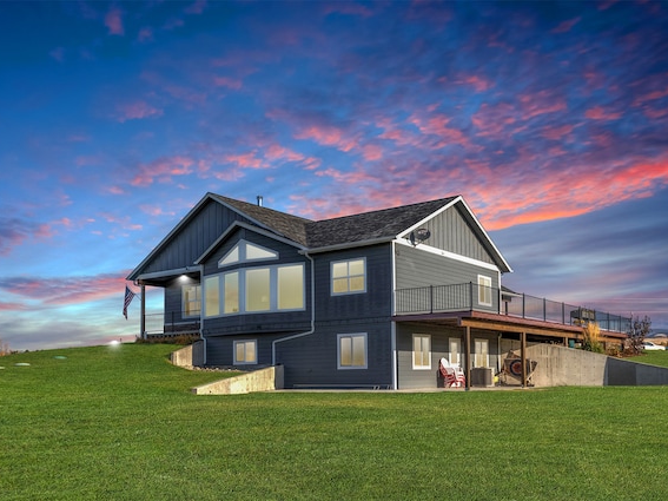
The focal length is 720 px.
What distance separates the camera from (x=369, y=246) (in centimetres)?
2680

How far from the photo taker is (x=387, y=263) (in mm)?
26327

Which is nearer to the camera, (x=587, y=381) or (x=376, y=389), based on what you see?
(x=376, y=389)

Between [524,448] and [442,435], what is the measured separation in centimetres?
165

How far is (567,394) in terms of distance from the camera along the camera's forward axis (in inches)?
840

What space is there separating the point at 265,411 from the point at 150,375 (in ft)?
35.7

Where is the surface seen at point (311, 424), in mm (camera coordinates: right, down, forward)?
(-426, 3325, 13692)

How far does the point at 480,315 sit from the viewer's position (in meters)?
25.1

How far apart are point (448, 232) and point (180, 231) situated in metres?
14.4

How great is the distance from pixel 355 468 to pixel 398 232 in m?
17.1

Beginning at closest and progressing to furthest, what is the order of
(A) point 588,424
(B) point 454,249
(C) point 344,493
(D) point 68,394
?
(C) point 344,493
(A) point 588,424
(D) point 68,394
(B) point 454,249

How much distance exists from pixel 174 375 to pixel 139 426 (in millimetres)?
12438

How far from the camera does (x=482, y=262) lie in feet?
108

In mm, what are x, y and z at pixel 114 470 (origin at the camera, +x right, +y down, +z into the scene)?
(-2931, 2947, 9628)

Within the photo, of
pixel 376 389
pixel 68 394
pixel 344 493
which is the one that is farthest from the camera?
pixel 376 389

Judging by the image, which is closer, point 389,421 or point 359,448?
point 359,448

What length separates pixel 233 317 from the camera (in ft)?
99.0

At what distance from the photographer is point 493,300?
33.3 meters

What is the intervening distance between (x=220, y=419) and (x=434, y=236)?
1633 cm

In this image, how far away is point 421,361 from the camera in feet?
89.9

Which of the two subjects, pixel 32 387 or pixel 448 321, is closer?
pixel 32 387

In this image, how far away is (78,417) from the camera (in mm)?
14727

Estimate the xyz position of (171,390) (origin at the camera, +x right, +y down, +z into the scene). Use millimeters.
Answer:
(-4848, 4182, 21451)
